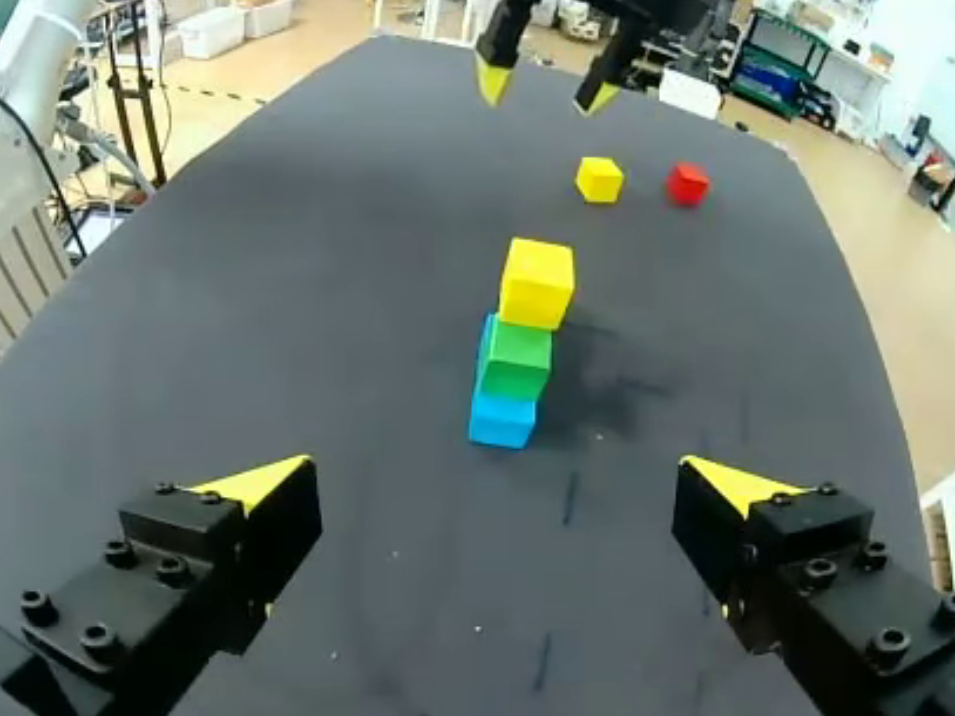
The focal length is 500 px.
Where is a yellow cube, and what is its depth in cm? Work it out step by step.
Location: (538, 271)
Opposite edges: (531, 324), (544, 243)
Span in pixels = √((544 − 531)² + (324 − 243)²) = 82 px
Actual span ≈ 4.0 cm
Distance from the camera = focal length × actual span / span in pixels = 500 × 4.0 / 82 = 24.4 cm
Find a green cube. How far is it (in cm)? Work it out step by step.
Location: (512, 353)
Opposite edges: (508, 396), (521, 327)
Span in pixels = √((521 − 508)² + (396 − 327)²) = 70 px
Actual span ≈ 3.5 cm
Distance from the camera = focal length × actual span / span in pixels = 500 × 3.5 / 70 = 25.0 cm
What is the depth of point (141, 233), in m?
0.315
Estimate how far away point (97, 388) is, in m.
0.220
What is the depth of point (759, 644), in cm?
6.1
